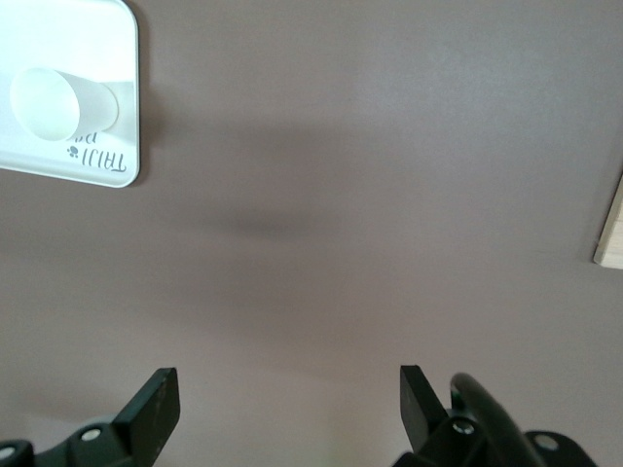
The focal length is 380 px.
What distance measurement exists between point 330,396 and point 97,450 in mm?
494

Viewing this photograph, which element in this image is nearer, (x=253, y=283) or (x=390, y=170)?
(x=390, y=170)

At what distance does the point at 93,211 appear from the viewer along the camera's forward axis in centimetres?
51.1

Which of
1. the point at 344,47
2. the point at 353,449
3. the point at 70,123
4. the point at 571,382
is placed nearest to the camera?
the point at 344,47

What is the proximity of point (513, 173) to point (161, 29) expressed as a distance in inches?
17.05

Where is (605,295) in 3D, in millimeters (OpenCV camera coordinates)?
(352, 73, 449)

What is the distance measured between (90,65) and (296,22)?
10.03 inches

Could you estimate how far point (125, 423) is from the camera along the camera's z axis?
11.3cm

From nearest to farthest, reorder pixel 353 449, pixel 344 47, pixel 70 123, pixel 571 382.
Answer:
pixel 344 47 → pixel 70 123 → pixel 571 382 → pixel 353 449

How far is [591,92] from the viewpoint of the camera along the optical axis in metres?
0.388

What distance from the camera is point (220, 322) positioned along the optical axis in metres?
0.536

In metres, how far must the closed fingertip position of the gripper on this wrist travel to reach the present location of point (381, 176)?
0.321

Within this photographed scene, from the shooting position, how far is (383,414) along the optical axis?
547 mm

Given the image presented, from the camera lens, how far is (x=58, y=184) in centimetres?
50.6

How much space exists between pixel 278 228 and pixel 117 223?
226mm

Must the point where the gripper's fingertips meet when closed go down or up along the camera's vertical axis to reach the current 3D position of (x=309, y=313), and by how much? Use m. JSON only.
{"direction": "down", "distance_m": 0.047}

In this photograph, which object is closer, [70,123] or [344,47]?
[344,47]

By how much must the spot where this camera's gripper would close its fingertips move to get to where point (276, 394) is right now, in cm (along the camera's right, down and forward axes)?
(-4.4, 17.9, 39.8)

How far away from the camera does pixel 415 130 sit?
0.423 m

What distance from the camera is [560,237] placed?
0.437m

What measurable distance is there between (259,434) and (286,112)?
485 millimetres

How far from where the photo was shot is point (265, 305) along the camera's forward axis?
51.7cm

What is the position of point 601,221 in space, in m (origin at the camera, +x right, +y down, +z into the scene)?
(0.327, -0.016, 0.425)

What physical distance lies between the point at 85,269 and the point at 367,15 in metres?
0.501

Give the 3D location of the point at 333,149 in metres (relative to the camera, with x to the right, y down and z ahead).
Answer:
(0.023, -0.100, 0.442)

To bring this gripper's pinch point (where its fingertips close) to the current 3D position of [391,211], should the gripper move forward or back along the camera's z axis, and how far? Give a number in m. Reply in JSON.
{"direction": "forward", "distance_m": 0.291}

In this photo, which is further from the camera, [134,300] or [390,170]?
[134,300]
